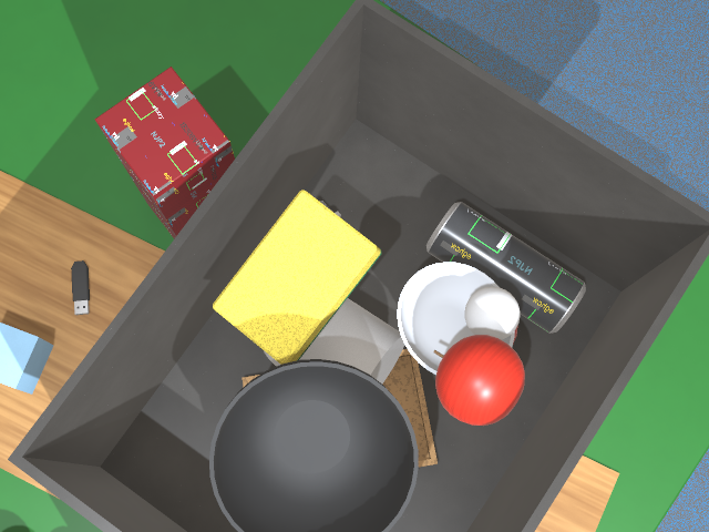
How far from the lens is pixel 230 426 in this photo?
693 mm

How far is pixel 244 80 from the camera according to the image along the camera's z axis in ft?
3.023

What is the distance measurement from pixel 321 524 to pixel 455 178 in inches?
13.33

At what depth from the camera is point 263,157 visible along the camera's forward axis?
0.704 meters

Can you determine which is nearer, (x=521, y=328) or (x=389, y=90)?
(x=389, y=90)

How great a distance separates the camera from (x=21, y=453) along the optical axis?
0.620 metres

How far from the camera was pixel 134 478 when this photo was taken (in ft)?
2.721

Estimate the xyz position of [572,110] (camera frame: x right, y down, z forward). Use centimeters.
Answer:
(42.5, -30.4, 192.1)

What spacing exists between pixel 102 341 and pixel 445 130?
0.333m

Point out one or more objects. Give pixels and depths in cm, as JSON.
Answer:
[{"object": "ball", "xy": [492, 313], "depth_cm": 74.9}, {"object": "can", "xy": [509, 266], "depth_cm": 82.6}, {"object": "sponge", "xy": [296, 278], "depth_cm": 71.4}, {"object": "bowl", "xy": [314, 452], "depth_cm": 72.8}]

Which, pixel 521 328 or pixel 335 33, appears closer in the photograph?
pixel 335 33

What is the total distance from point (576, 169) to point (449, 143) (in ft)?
0.451

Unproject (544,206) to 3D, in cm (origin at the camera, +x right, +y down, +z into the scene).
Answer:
(15.8, -4.9, 81.6)

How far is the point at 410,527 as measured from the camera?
0.826 m

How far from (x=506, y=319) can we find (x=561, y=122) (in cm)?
15.9

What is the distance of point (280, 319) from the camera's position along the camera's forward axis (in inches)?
28.09

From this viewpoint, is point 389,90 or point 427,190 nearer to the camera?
point 389,90

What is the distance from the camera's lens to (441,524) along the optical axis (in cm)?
82.7
